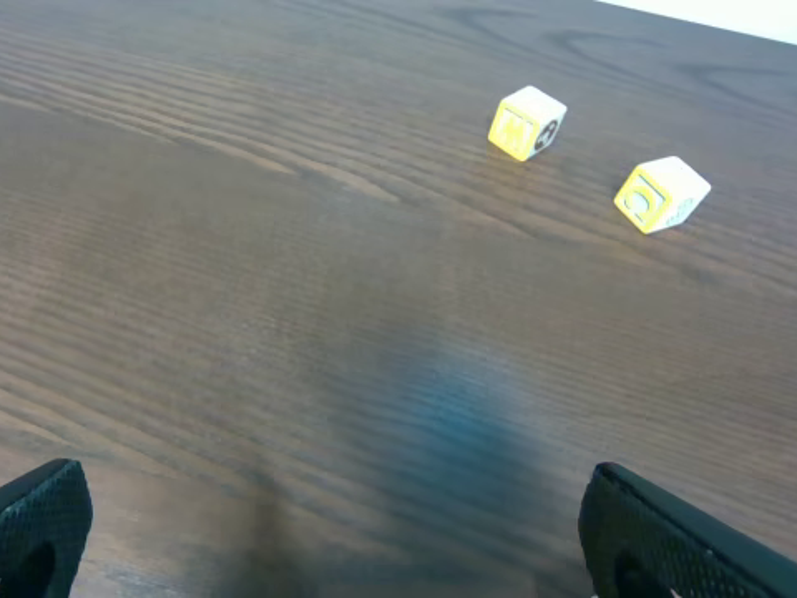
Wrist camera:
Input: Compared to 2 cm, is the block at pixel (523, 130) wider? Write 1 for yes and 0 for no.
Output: 1
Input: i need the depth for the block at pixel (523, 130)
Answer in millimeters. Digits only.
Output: 328
